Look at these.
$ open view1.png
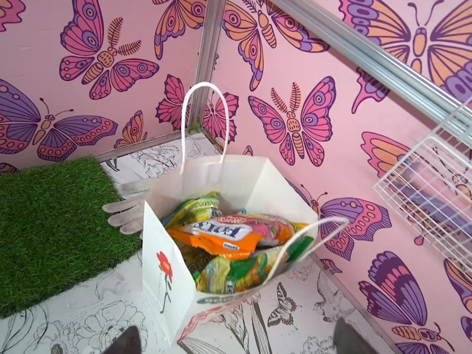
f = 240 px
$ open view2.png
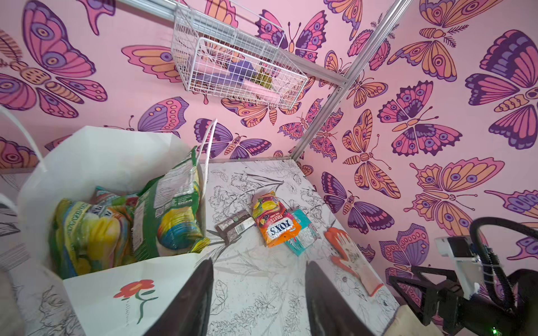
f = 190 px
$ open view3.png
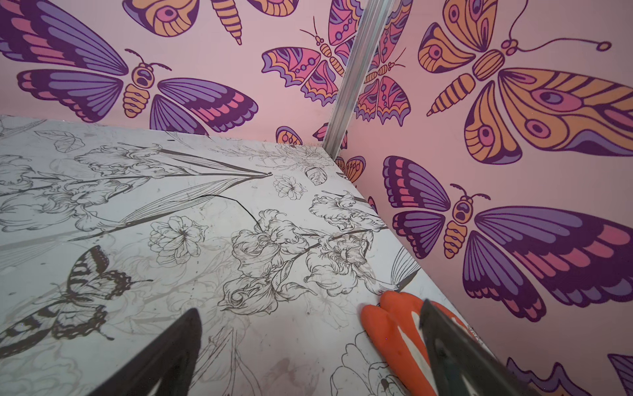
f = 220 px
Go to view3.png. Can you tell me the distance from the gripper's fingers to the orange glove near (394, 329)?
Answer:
14.8 centimeters
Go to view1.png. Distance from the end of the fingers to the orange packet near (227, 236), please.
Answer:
17.7 centimeters
